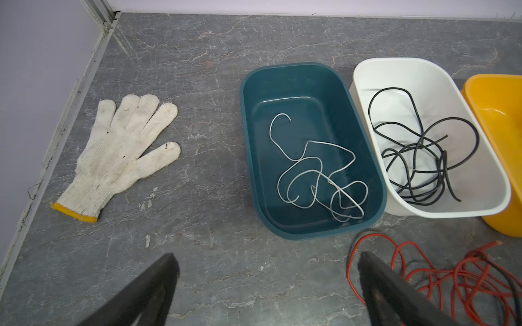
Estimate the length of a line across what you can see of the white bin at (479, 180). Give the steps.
True span ≈ 24.6 cm
Edge pixels: (406, 58), (453, 217)
Span in the image = sqrt((453 - 406)^2 + (217 - 58)^2) = 166 px
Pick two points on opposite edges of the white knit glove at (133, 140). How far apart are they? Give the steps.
True span ≈ 19.2 cm
Edge pixels: (103, 207), (154, 95)
Span in the image = sqrt((154 - 103)^2 + (207 - 95)^2) = 123 px
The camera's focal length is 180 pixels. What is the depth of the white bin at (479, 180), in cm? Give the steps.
Distance = focal length * true span / span in the image = 180 * 24.6 / 166 = 26.7 cm
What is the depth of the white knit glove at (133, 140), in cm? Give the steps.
Distance = focal length * true span / span in the image = 180 * 19.2 / 123 = 28.1 cm
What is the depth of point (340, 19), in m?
0.45
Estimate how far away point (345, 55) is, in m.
0.41
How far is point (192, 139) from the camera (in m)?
0.31
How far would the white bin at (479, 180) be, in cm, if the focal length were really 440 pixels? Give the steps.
Distance = focal length * true span / span in the image = 440 * 24.6 / 166 = 65.2 cm
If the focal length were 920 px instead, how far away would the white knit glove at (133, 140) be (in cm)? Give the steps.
Distance = focal length * true span / span in the image = 920 * 19.2 / 123 = 143.6 cm
